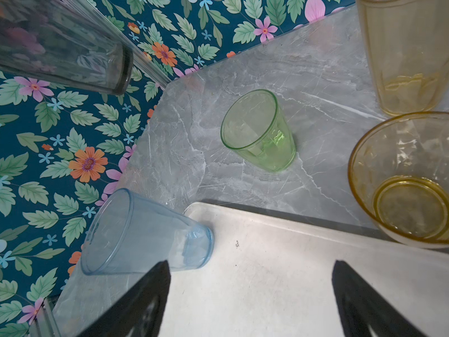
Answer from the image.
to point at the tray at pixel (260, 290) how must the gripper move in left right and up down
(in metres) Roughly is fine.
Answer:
0.02 to the right / 0.14 down
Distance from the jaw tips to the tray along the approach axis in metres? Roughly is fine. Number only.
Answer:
0.07
